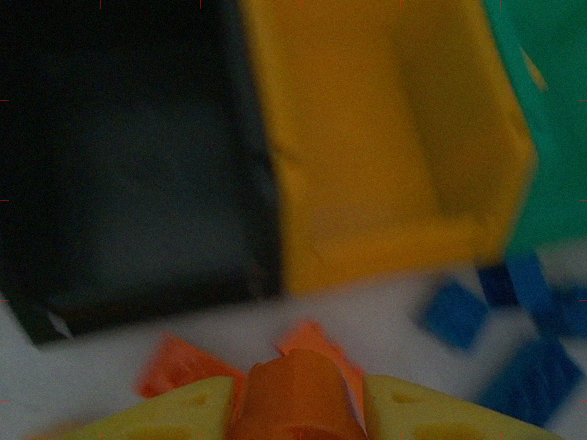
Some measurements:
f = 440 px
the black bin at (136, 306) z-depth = 20.3 centimeters.
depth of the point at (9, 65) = 20.6 centimeters.
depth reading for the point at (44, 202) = 21.8 centimeters.
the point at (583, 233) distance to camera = 25.0 centimeters.
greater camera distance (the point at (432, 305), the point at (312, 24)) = The point at (312, 24).
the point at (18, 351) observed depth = 22.3 centimeters.
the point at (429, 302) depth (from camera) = 24.7 centimeters.
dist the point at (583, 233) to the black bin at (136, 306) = 25.0 centimeters.
